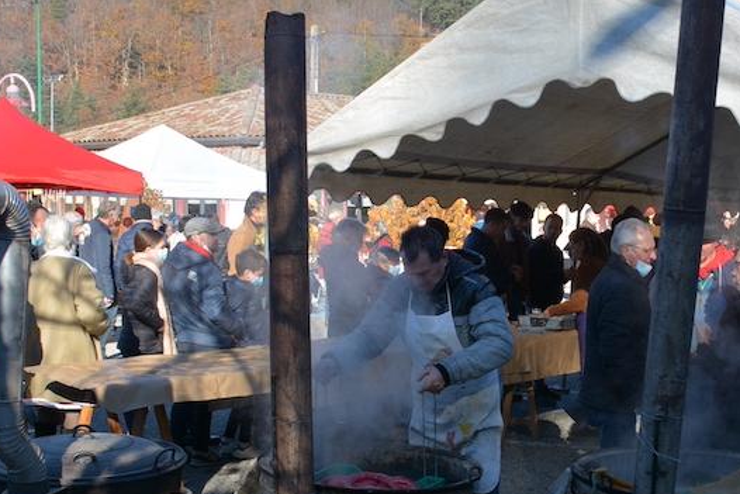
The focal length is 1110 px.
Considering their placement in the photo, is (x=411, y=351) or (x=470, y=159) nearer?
(x=411, y=351)

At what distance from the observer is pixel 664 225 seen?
3739 mm

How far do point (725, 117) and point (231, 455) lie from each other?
180 inches

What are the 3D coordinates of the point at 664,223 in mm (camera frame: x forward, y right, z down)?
(3740, 1007, -85)

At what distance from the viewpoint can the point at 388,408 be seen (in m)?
5.89

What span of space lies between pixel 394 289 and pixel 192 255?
3.12m

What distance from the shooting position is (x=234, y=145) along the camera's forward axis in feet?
108

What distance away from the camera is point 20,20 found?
196 ft

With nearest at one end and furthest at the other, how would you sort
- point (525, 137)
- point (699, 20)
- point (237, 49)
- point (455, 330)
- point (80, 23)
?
point (699, 20), point (455, 330), point (525, 137), point (237, 49), point (80, 23)

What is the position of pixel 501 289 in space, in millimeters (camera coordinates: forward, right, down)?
(11276, 1339, 428)

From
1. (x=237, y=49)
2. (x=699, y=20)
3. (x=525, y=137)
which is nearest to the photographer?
(x=699, y=20)

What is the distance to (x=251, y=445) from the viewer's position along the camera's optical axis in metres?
8.91

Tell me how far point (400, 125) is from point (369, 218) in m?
16.4

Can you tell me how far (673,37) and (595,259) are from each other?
17.6ft

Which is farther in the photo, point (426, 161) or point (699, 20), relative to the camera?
point (426, 161)

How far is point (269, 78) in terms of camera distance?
407 centimetres

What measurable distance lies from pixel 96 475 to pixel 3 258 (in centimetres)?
110

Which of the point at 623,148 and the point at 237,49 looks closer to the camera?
the point at 623,148

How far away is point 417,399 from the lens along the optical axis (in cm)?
523

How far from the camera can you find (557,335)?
381 inches

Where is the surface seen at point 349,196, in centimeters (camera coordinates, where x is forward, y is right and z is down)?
(916, -16, -41)

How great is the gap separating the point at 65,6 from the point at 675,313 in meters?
54.6

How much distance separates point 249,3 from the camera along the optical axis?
22188 mm
